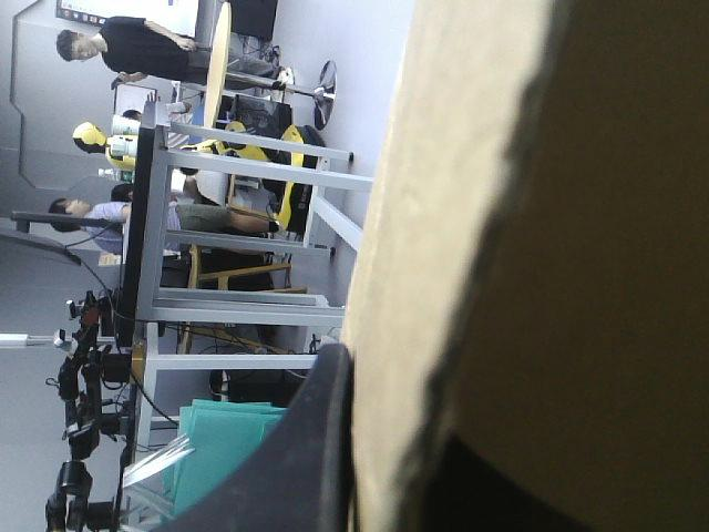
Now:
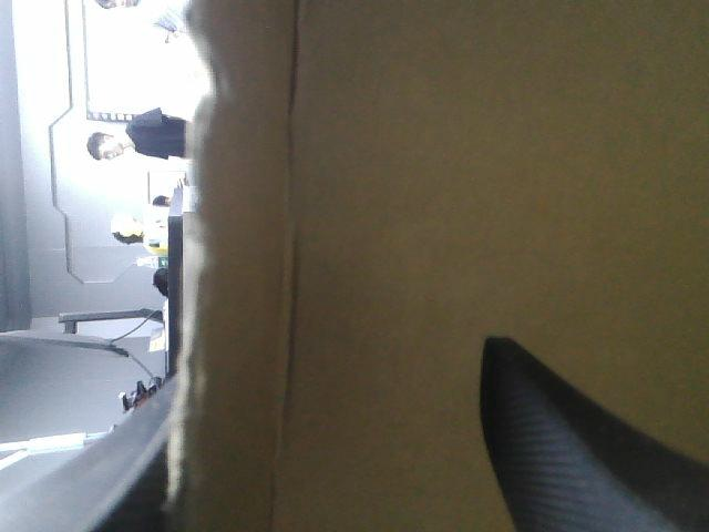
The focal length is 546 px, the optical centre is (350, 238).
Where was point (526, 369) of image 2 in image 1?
on the gripper
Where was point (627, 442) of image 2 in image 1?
on the gripper
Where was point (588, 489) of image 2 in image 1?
on the gripper
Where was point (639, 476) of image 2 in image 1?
on the gripper
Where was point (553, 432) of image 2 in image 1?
on the gripper
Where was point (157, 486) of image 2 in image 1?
on the gripper
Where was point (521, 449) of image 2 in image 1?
on the gripper
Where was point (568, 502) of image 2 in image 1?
on the gripper
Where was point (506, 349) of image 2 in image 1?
on the gripper
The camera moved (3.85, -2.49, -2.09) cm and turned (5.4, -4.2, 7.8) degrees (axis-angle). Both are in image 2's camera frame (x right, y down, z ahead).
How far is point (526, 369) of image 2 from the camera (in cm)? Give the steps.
In image 1: it moves with the camera, so can't triangulate
Depth by eye ~ 9.9 cm
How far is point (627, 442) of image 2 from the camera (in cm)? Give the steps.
In image 1: it moves with the camera, so can't triangulate
Depth by eye ~ 7.7 cm
